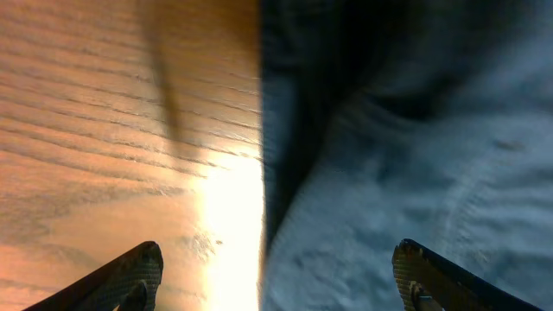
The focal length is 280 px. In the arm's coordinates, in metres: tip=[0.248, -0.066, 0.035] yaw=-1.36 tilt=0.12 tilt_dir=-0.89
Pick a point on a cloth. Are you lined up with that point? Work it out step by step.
Cloth: at (408, 82)
Going straight down, the gripper lands at: (266, 188)
Error right in the image ≈ 0.062 m
Error up in the image ≈ 0.051 m
Image right, in the arm's axes = (cos(yaw), sin(yaw)) = (cos(-1.36), sin(-1.36)) = (0.209, -0.978)
Image up, in the arm's axes = (-sin(yaw), cos(yaw)) = (0.978, 0.209)
Move = error right × image right + error up × image up = 0.062 × (0.209, -0.978) + 0.051 × (0.978, 0.209) = (0.063, -0.050) m
Goal = tip + move = (0.248, -0.066) + (0.063, -0.050) = (0.311, -0.116) m
Length of the move = √(0.063² + (-0.050)²) = 0.080 m
Lined up (within 0.02 m)? 0.080 ≥ 0.02, so no
